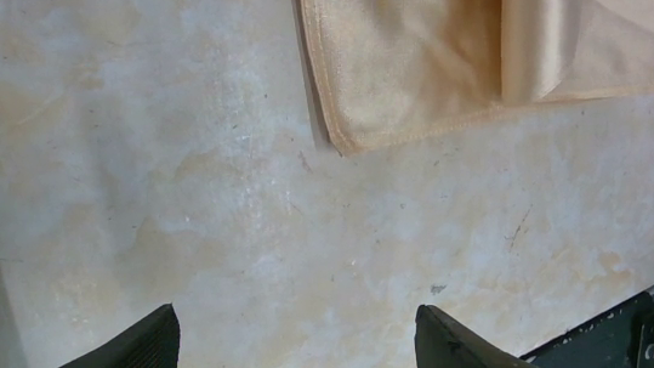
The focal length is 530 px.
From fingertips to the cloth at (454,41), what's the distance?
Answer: 177 millimetres
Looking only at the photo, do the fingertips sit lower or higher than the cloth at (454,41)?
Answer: lower
